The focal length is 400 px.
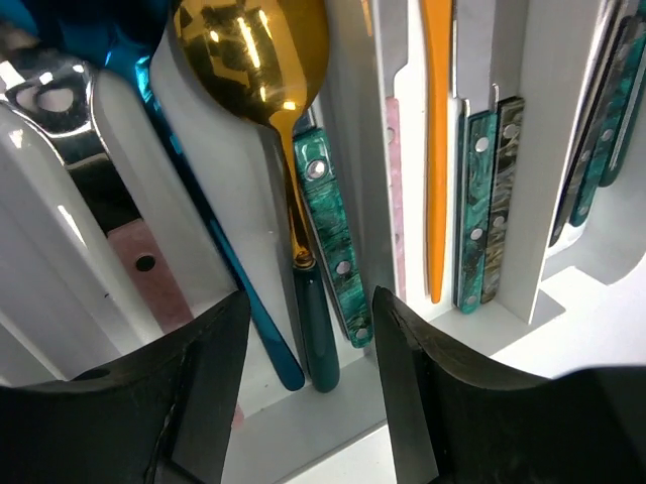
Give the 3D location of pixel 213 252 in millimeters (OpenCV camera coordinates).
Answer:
(-39, 3, 139)

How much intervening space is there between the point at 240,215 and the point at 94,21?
66mm

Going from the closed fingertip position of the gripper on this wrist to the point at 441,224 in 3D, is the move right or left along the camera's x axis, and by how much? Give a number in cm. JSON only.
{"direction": "right", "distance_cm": 5.7}

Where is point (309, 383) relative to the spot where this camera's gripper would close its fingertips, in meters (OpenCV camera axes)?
(-0.003, 0.051, 0.052)

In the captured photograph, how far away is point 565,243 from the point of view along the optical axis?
0.792 ft

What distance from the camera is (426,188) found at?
0.553 ft

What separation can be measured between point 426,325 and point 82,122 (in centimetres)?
10.3

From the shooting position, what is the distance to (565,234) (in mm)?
235

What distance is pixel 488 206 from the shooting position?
0.601 feet

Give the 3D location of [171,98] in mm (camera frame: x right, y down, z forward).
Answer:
(-42, -40, 108)

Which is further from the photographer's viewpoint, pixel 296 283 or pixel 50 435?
pixel 296 283

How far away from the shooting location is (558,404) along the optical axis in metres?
0.04

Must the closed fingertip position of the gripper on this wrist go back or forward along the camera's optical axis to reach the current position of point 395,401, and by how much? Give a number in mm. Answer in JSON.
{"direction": "back", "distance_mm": 47}

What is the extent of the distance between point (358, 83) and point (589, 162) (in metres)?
0.15

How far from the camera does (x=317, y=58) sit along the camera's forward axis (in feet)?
0.36

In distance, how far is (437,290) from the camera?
203 millimetres

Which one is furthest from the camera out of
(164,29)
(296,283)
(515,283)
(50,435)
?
(515,283)

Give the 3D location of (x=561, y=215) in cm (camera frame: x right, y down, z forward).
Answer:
(12.5, -1.6, 20.9)

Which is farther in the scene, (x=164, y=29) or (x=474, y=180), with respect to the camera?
(x=474, y=180)

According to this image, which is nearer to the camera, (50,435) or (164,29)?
(50,435)

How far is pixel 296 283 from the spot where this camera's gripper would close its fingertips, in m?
0.009

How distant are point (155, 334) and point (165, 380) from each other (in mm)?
82

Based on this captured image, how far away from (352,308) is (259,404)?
2.76 inches

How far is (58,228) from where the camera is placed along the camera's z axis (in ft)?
0.37

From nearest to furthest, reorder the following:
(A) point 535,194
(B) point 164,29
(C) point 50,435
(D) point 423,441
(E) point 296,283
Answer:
(C) point 50,435
(D) point 423,441
(B) point 164,29
(E) point 296,283
(A) point 535,194

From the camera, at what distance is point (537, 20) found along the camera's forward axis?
141mm

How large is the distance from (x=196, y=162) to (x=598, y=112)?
0.573 ft
